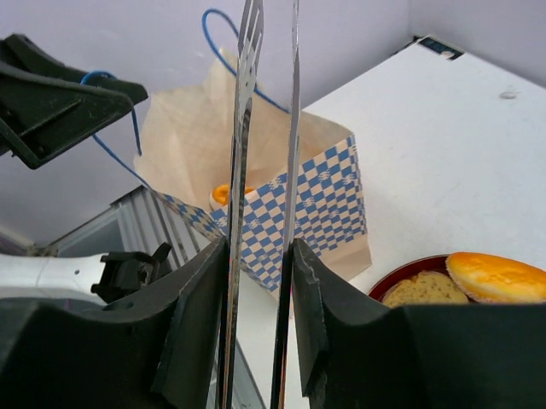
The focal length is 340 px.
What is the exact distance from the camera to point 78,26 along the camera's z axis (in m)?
0.52

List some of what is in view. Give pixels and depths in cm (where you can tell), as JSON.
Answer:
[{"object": "plate", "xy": [401, 276], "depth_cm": 47.4}, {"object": "checkered bag", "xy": [302, 192]}]

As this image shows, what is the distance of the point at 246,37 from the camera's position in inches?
5.91

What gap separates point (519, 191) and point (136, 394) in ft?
2.01

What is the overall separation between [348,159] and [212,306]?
0.797 ft

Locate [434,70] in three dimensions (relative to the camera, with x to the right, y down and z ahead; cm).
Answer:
(34.8, -30.0, 71.3)

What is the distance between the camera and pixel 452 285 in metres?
0.44

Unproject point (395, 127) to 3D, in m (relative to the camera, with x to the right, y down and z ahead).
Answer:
(0.242, -0.162, 0.658)

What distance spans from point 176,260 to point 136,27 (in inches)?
16.40

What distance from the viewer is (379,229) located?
549 mm

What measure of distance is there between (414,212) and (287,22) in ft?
1.47

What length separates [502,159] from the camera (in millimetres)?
550

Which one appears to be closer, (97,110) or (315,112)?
(97,110)

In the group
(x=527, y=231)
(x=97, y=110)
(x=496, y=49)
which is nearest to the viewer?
(x=97, y=110)

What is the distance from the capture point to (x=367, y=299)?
3.25 inches

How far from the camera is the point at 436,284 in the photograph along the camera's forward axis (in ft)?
1.48

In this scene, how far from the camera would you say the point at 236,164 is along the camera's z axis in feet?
0.45

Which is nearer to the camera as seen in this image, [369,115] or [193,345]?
[193,345]
